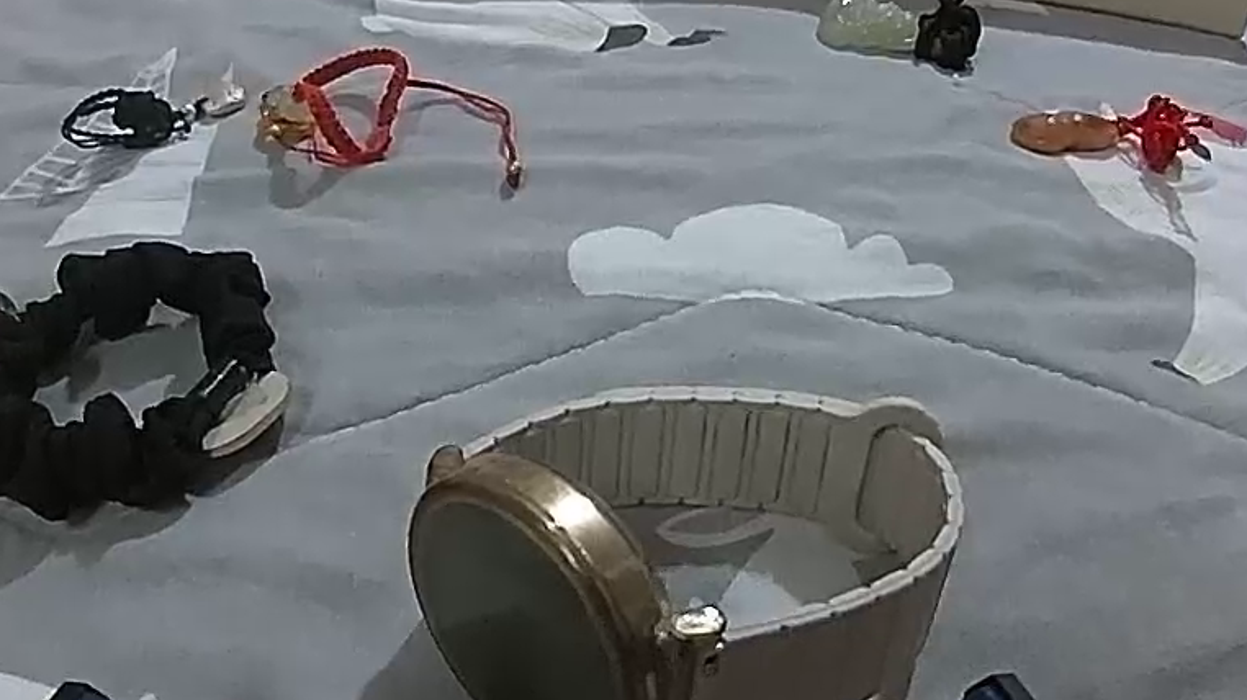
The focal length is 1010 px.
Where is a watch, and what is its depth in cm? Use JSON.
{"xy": [545, 610], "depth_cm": 11.5}
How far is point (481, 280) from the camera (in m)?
0.202
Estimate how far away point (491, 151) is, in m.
0.237
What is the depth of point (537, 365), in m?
0.186
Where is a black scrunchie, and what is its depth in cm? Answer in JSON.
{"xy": [0, 440], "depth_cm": 15.2}
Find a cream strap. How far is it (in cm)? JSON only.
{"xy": [863, 470], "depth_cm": 15.1}
